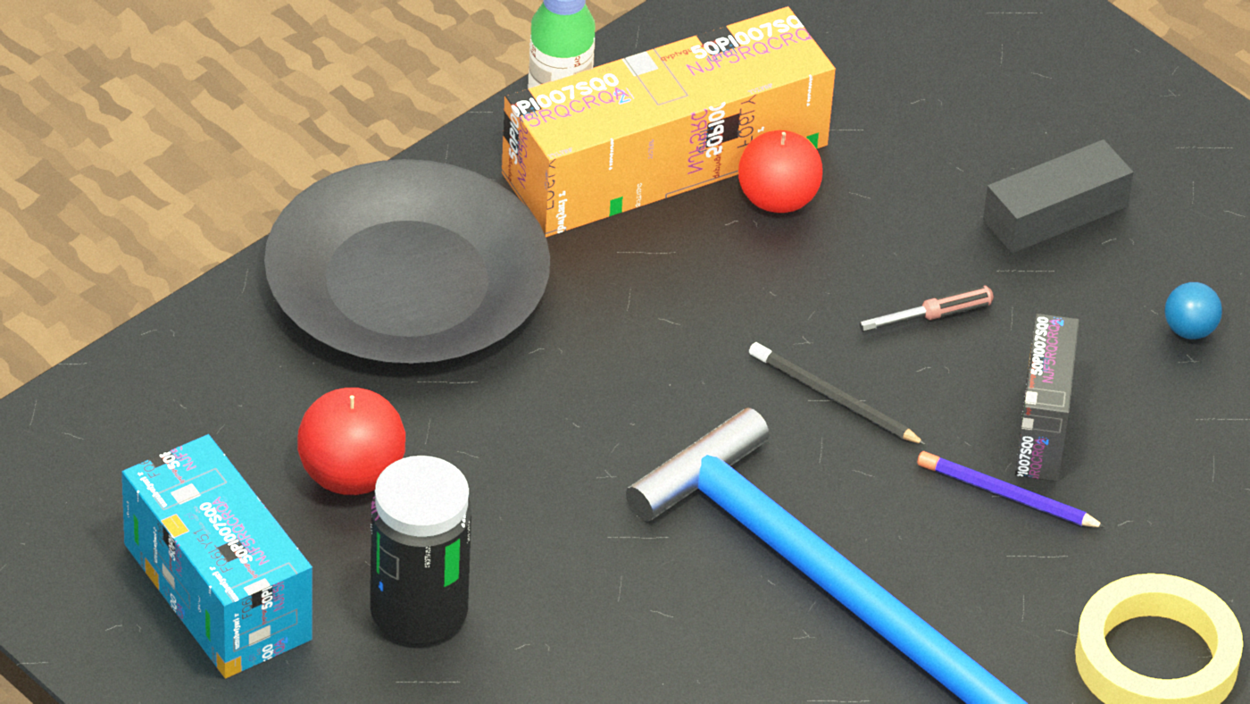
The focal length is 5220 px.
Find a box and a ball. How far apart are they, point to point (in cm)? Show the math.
Box: pixel (217, 556), depth ≈ 338.8 cm
Ball: pixel (1193, 310), depth ≈ 363.8 cm
Difference in the image plane ≈ 68.0 cm
Depth difference = 363.8 − 338.8 = 25.0 cm
Total distance = √(difference in the image plane² + depth difference²) = √(68.0² + 25.0²) = 72.4 cm
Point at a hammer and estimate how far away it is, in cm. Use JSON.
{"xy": [806, 551], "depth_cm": 348.2}
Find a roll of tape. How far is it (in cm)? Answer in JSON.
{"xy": [1163, 603], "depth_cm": 347.8}
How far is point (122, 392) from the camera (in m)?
3.585
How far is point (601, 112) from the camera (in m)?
3.686
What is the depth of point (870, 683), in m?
3.436
